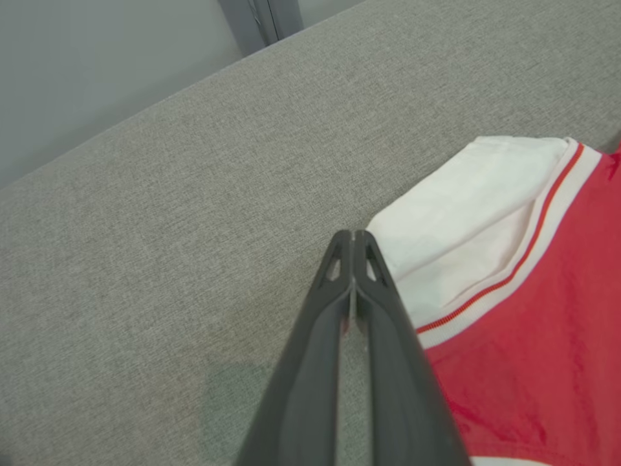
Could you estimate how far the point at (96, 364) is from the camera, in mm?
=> 173 mm
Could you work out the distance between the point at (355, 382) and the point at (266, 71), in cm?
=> 20.5 cm
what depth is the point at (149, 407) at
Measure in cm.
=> 16.4 cm
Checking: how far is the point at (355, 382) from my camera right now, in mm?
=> 153 mm
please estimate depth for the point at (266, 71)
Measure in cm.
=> 22.1 cm
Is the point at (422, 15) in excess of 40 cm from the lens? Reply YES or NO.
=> NO
